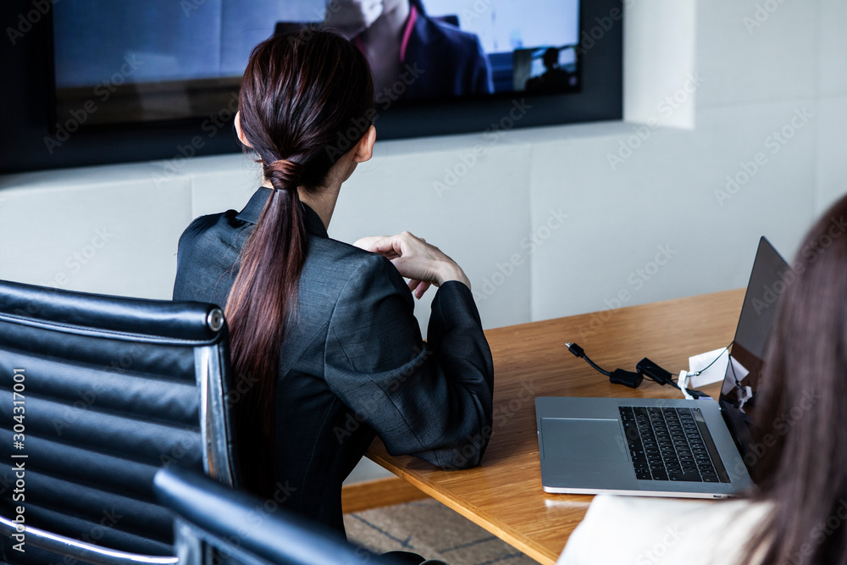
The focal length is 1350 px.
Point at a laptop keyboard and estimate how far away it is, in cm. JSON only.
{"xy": [672, 445], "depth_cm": 166.2}
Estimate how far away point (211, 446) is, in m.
1.426
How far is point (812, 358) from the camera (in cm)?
112.3
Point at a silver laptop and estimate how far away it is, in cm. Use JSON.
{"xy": [667, 425], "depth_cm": 172.3}
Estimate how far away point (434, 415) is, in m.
1.602
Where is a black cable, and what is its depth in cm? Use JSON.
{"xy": [611, 375], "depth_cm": 191.3}
